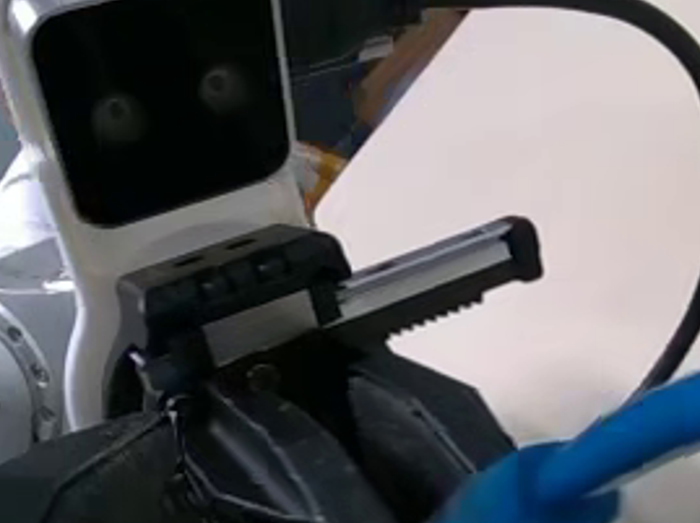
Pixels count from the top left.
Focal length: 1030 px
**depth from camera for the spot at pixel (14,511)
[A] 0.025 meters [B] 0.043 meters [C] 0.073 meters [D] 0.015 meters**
C

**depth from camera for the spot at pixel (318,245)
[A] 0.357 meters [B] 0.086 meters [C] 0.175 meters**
C

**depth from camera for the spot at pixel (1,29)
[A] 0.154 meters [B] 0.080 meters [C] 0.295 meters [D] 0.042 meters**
A

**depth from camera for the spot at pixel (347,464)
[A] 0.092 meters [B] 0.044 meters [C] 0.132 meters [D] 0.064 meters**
C

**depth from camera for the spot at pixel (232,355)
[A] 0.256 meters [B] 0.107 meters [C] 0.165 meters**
C

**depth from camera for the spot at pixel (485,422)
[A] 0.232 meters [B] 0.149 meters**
B

